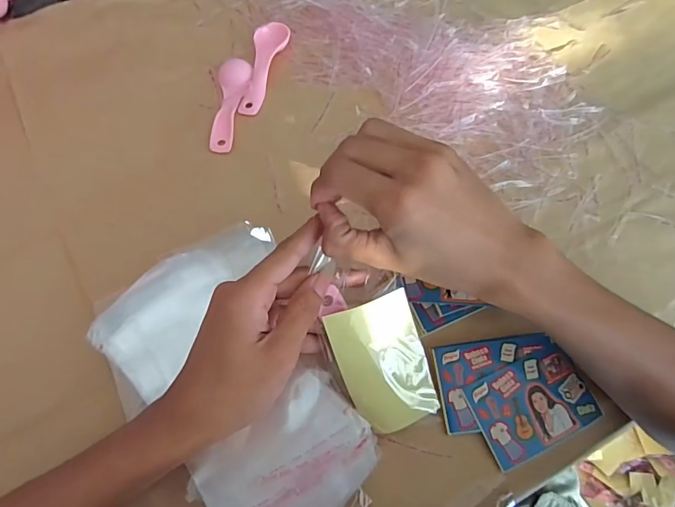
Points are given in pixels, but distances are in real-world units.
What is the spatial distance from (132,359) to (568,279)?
0.283 metres

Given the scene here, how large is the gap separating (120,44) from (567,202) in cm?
45.9

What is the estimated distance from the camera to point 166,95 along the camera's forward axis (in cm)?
42.3

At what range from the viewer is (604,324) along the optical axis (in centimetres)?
26.6

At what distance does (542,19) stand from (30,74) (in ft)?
1.718

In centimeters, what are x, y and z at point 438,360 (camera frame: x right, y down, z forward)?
(7.5, 8.0, 32.2)

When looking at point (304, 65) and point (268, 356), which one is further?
point (304, 65)

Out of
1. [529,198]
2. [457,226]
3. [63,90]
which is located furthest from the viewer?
[63,90]

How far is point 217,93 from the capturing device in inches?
16.65

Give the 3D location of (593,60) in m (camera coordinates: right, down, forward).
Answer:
(0.264, -0.199, 0.448)

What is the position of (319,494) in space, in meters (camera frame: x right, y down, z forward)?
(-0.011, 0.141, 0.253)

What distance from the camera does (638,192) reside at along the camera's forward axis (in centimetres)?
38.2

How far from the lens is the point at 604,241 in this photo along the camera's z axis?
0.362m

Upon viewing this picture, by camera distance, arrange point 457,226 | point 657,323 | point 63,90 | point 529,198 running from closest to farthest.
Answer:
point 457,226 < point 657,323 < point 529,198 < point 63,90

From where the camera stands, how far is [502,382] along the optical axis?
1.028 feet

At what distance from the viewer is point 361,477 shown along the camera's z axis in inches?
10.13

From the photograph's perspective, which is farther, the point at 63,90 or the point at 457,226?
the point at 63,90

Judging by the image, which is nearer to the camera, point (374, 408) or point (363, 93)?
point (374, 408)

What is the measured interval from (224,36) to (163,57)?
0.214ft

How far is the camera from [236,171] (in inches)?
15.28

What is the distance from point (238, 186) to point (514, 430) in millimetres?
291

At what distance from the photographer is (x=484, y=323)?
0.338 metres

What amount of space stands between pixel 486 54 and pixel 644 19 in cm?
20.7
